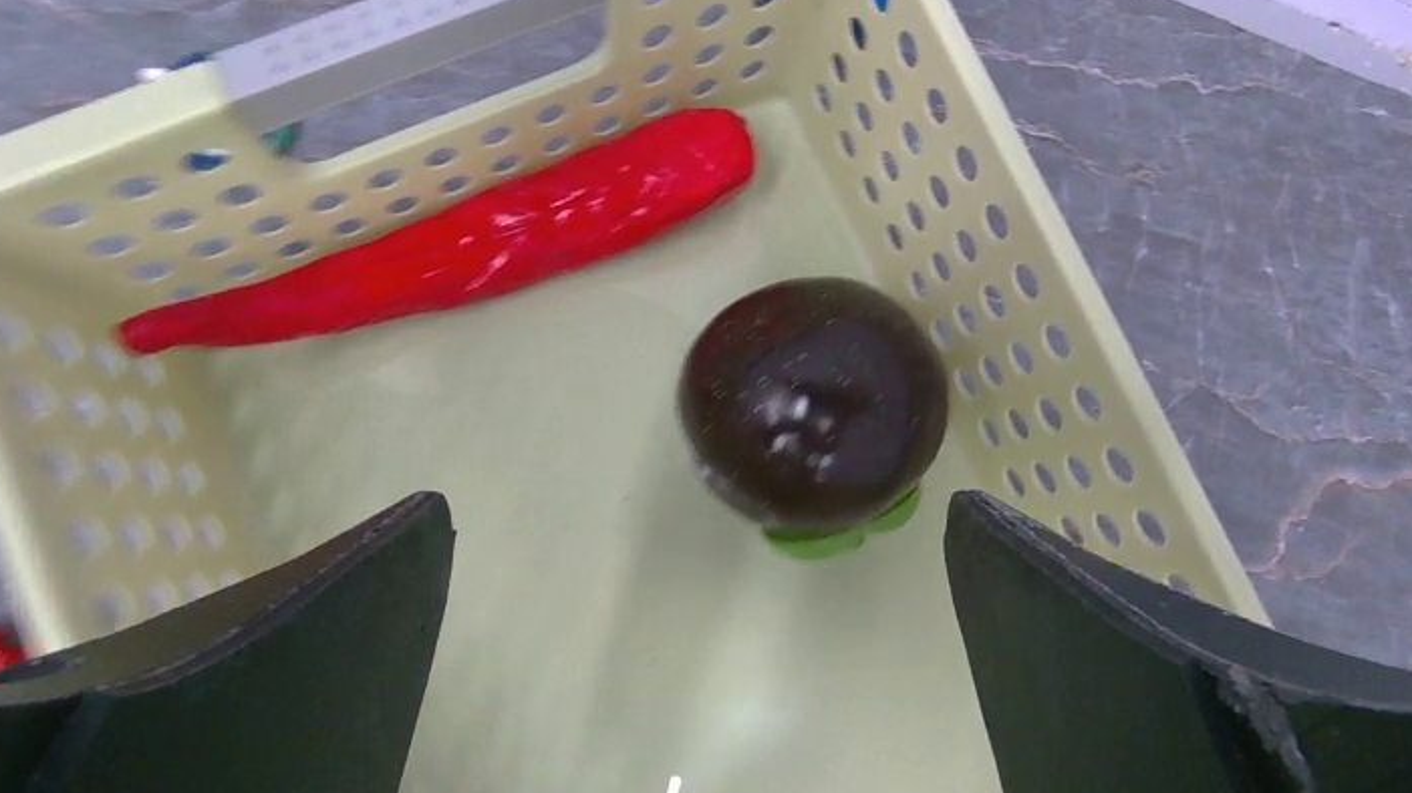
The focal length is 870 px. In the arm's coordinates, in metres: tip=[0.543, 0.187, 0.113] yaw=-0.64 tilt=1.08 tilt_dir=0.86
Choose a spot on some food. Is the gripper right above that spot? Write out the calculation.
Food: pixel (565, 216)
Spot straight below the gripper: (659, 532)
Gap right in the picture ≈ -0.027 m
Gap up in the picture ≈ 0.083 m
Picture right, in the arm's axes = (cos(yaw), sin(yaw)) = (cos(-0.64), sin(-0.64)) = (0.802, -0.597)
Picture up, in the arm's axes = (-sin(yaw), cos(yaw)) = (0.597, 0.802)
Move = gap right × picture right + gap up × picture up = -0.027 × (0.802, -0.597) + 0.083 × (0.597, 0.802) = (0.028, 0.083) m
Target = tip + move = (0.543, 0.187) + (0.028, 0.083) = (0.571, 0.270) m
Length of the move = √(0.028² + 0.083²) = 0.088 m
Lined up (within 0.02 m)? 0.088 ≥ 0.02, so no
